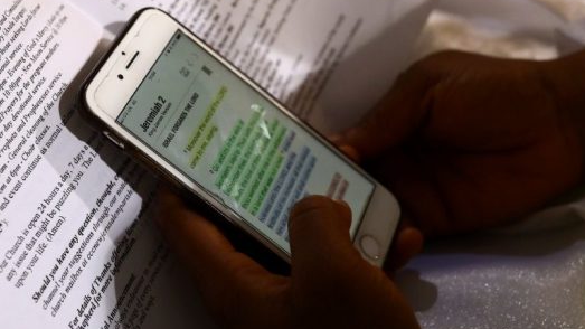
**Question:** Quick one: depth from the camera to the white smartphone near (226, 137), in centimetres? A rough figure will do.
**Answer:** ~46cm

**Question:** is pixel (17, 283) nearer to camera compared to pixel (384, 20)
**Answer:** yep

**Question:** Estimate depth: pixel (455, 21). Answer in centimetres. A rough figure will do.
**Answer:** ~56cm

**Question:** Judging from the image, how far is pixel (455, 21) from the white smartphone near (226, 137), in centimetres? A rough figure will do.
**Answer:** ~16cm

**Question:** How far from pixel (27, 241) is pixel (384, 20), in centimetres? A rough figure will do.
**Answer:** ~20cm

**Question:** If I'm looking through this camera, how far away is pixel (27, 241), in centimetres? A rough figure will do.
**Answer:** ~41cm

